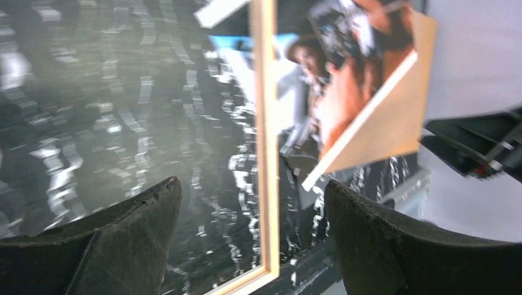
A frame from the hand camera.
The forward offset of the pane @ x=131, y=115 from the gripper's fingertips along the gripper's pointing direction is four inches.
The off-center distance of the pane @ x=131, y=115 from the gripper centerline is five inches to the left.
